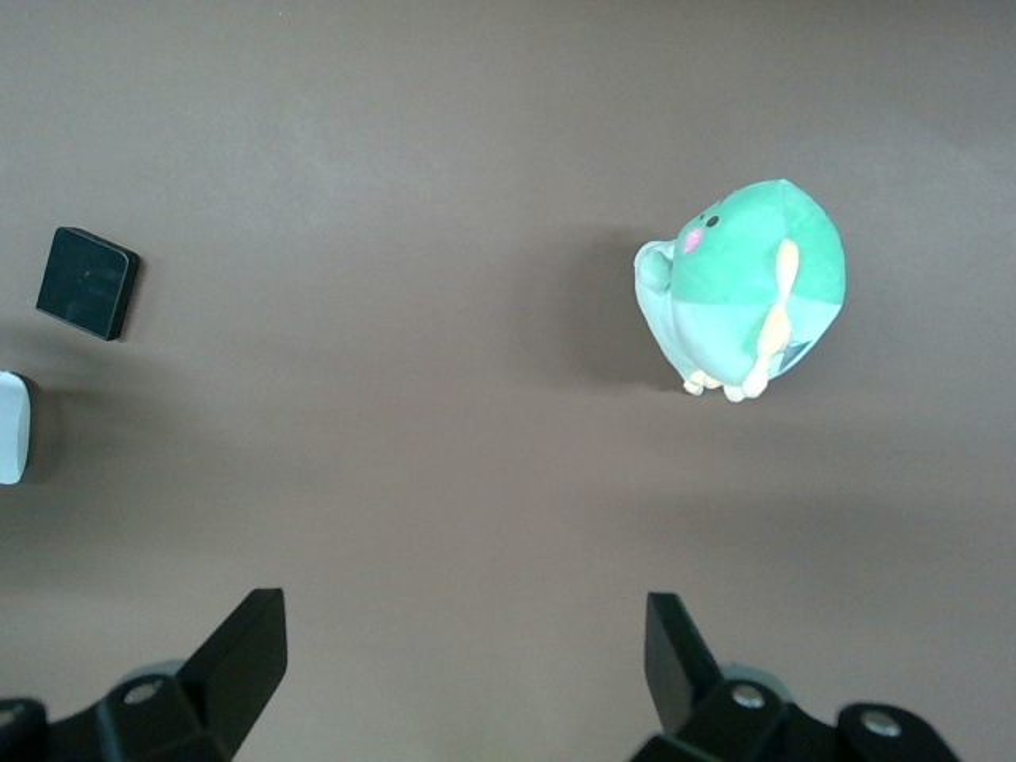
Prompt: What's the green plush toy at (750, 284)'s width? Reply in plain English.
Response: 110 mm or so.

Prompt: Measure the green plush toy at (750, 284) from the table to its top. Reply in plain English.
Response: It stands 181 mm high.

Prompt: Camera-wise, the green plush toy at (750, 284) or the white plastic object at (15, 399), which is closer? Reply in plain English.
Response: The green plush toy, I think.

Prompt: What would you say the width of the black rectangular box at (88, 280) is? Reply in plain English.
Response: About 79 mm, judging by the image.

